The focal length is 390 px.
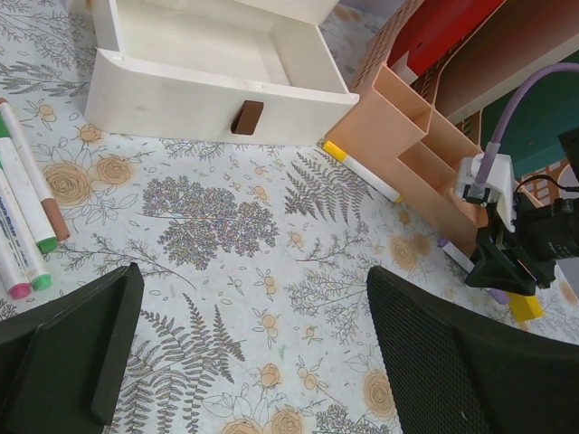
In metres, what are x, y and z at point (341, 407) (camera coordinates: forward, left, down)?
(0.333, -0.044, 0.162)

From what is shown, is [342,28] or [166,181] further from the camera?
[342,28]

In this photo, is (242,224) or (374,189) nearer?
(242,224)

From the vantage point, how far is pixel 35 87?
12.21 inches

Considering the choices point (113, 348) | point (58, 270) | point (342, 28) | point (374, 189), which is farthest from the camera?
point (342, 28)

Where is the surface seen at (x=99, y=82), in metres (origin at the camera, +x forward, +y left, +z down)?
(0.286, 0.145, -0.103)

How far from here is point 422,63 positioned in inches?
18.75

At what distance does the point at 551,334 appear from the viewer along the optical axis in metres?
0.569

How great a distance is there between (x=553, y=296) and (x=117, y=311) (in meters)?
0.685

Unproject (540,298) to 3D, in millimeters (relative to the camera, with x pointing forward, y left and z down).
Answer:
(598, -368, 121)

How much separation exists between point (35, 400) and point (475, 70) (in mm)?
557

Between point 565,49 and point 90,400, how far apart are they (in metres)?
0.512

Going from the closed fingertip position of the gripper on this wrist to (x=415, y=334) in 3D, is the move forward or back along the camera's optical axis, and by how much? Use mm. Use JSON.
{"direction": "back", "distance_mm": 44}

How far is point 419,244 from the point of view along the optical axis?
0.500 m

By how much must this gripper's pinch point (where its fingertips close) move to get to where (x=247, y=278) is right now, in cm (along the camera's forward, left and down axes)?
(19.1, 2.3, 3.4)

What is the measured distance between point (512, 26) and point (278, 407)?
0.496 m

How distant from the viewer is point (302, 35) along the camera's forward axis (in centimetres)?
46.9

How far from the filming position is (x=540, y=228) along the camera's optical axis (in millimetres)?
406

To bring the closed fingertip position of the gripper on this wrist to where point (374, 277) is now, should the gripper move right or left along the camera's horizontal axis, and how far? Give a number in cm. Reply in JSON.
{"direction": "right", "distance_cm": 4.4}

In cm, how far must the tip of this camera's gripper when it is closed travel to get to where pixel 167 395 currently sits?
16.8

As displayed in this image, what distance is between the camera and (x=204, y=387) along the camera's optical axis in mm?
277

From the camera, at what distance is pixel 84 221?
0.283 m

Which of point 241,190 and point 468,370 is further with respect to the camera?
point 241,190

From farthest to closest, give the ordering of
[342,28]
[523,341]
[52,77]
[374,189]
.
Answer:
[342,28] > [374,189] > [52,77] > [523,341]

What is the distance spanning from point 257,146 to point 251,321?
0.191m

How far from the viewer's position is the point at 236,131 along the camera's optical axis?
36.8 centimetres

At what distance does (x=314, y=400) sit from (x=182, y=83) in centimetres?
27.9
